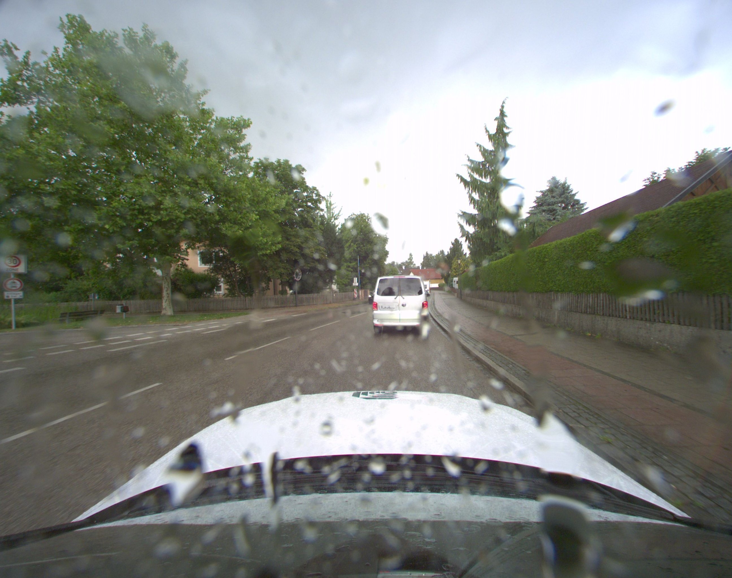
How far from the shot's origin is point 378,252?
43.7 metres

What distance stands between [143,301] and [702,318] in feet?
91.2

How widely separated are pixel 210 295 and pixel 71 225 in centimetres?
1100

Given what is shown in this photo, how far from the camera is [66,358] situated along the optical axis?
21.4 ft

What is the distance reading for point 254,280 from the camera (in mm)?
20974

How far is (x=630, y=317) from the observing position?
5892 millimetres

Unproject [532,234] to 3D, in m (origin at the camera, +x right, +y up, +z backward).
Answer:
(10.09, 3.26, -17.12)

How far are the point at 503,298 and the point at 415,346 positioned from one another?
6.89 m

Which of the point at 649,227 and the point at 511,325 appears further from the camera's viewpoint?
the point at 511,325

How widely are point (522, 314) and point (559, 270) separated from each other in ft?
9.87

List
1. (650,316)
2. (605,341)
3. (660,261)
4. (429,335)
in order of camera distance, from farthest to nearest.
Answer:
(429,335), (605,341), (650,316), (660,261)

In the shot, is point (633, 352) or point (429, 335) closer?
point (633, 352)

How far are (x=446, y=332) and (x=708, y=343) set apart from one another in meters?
5.52

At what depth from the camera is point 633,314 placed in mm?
5797

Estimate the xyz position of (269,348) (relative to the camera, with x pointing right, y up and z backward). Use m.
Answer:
(-2.68, -1.59, -7.20)

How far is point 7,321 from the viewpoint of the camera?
531 inches

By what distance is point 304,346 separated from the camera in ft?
24.0

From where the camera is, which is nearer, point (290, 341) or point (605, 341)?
point (605, 341)

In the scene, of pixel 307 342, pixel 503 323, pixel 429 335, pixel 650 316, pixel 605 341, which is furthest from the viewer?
pixel 503 323

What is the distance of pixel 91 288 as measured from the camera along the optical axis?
21112 mm

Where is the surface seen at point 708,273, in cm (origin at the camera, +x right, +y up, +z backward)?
(528, 22, -429)

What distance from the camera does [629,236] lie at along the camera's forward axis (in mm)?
5729

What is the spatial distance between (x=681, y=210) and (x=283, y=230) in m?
19.8
